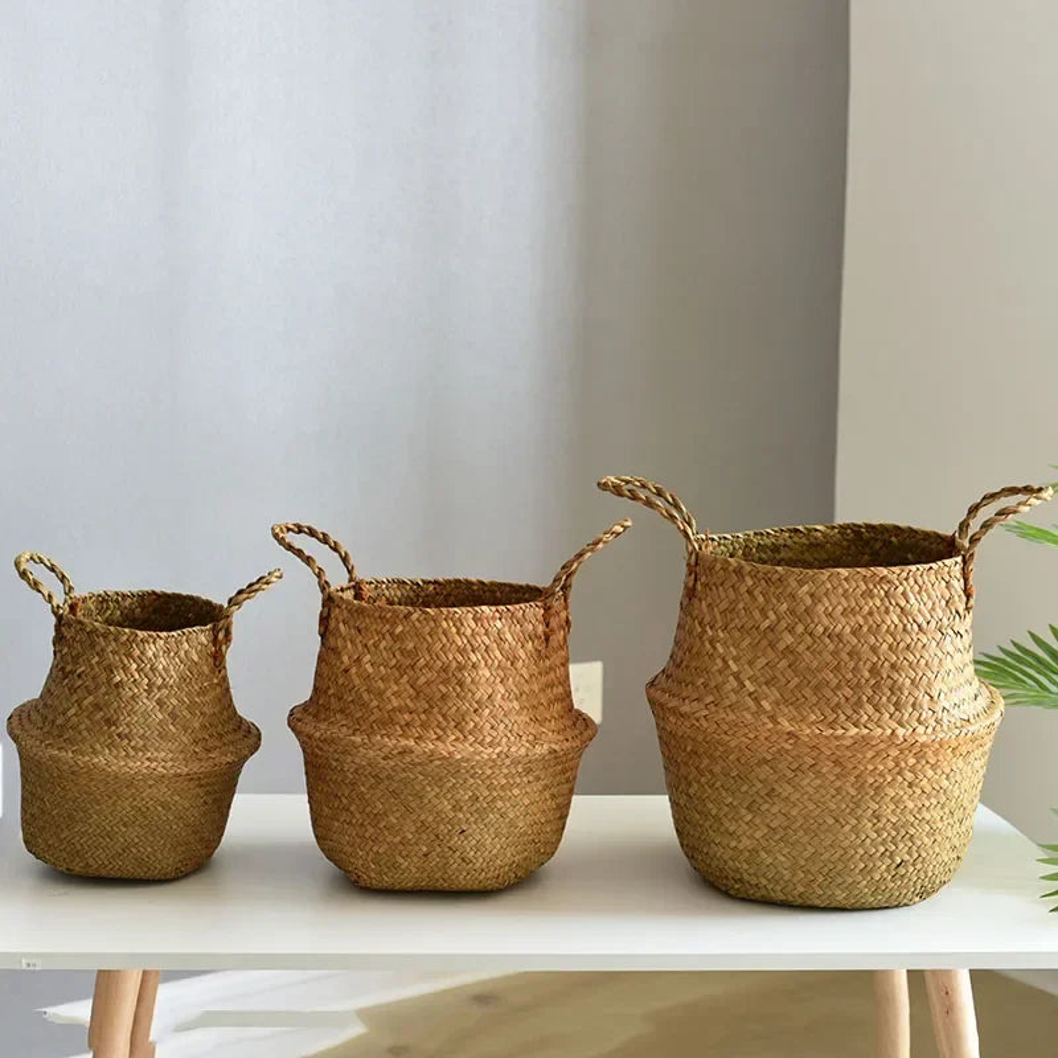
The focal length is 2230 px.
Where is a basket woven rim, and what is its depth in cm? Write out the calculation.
Pixel: (813, 732)
Opposite edges: (652, 710), (999, 721)
Size in pixels = sqrt((999 - 652)^2 + (721 - 710)^2) = 347 px
Real size ≈ 30.9 cm
Distance from the camera = focal length * real size / size in pixels = 2230 * 30.9 / 347 = 198.6 cm
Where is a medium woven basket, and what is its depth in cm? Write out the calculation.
Pixel: (439, 725)
Opposite edges: (439, 582), (442, 889)
Size in pixels = sqrt((442 - 439)^2 + (889 - 582)^2) = 307 px
Real size ≈ 27.3 cm
Distance from the camera = focal length * real size / size in pixels = 2230 * 27.3 / 307 = 198.3 cm
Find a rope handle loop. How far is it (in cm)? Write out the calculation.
Pixel: (656, 504)
Opposite edges: (603, 478), (700, 537)
Size in pixels = sqrt((700 - 603)^2 + (537 - 478)^2) = 114 px
Real size ≈ 10.3 cm
Distance from the camera = focal length * real size / size in pixels = 2230 * 10.3 / 114 = 201.5 cm
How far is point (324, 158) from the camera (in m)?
2.834
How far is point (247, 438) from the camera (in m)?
2.812
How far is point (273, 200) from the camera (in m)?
2.798
